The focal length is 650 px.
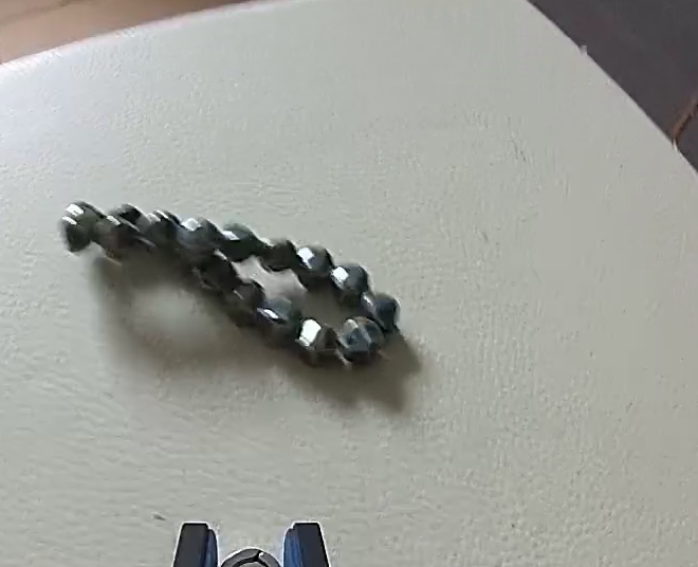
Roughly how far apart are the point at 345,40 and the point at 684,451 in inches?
6.65

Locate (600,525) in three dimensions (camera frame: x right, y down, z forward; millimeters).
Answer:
(61, 54, 138)

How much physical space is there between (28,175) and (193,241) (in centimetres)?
6.1

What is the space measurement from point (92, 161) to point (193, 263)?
0.166 feet

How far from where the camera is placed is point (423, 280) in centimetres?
16.7

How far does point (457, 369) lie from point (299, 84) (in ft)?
0.345

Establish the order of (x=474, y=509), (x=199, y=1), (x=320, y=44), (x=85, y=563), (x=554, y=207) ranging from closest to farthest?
(x=85, y=563) < (x=474, y=509) < (x=554, y=207) < (x=320, y=44) < (x=199, y=1)

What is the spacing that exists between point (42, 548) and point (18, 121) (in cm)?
12.9

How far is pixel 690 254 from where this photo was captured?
0.630 feet

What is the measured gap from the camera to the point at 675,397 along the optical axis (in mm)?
162

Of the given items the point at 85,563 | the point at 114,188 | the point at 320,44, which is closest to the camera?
the point at 85,563

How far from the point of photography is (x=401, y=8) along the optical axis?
23.8 centimetres

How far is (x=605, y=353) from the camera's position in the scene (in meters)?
0.165

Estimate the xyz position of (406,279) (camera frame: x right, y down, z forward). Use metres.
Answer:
(0.015, -0.001, 0.166)

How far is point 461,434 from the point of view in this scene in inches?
5.71

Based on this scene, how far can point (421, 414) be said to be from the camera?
146 millimetres

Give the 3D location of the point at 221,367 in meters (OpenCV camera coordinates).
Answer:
(-0.029, 0.019, 0.144)

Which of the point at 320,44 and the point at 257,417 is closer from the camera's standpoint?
the point at 257,417

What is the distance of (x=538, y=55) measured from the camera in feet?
0.775

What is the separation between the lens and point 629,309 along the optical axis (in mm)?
175

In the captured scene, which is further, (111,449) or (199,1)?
(199,1)

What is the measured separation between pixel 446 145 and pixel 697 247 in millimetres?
90
